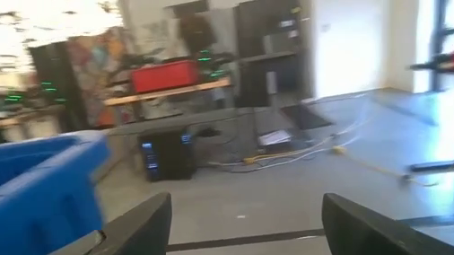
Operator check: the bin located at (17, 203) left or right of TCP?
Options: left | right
left
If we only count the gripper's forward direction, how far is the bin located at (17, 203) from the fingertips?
1.0 in
